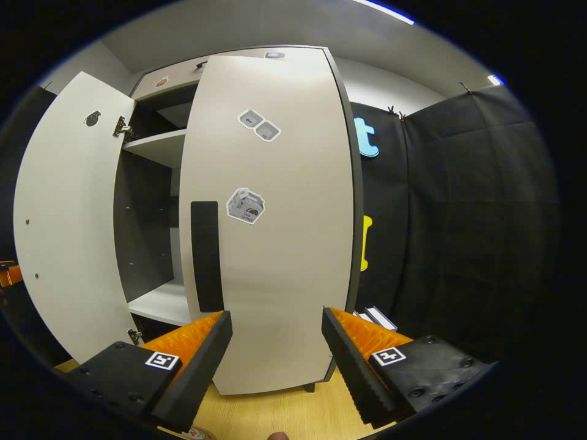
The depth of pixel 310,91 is 0.277 m.
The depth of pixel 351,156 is 0.290 m.
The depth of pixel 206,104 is 0.245 m.
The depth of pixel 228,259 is 0.255 m.
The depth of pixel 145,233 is 0.430 m.
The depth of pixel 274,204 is 0.265 m.
